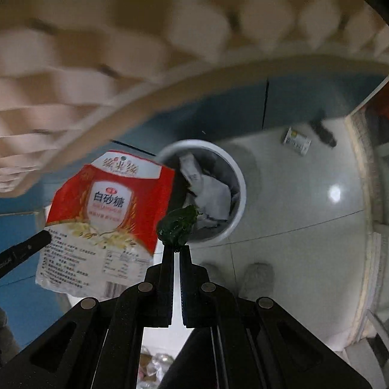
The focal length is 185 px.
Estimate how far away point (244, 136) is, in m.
0.579
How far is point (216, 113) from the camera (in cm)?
37.7
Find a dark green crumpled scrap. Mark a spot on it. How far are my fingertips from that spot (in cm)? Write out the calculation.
Where the fingertips would meet: at (179, 253), depth ≈ 12.9 cm
Dark green crumpled scrap: at (177, 224), depth ≈ 11.8 cm
Forward = object depth - fingertip depth = 11.8 - 12.9 = -1.1 cm
Right of the fingertips ≈ -0.1 cm
Down from the fingertips ≈ -2.3 cm
Distance = √(forward² + right² + down²) = √((-1.1)² + (-0.1)² + (-2.3)²) = 2.6 cm
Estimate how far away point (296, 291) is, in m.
0.535
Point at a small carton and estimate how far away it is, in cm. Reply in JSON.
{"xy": [297, 141], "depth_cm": 51.4}
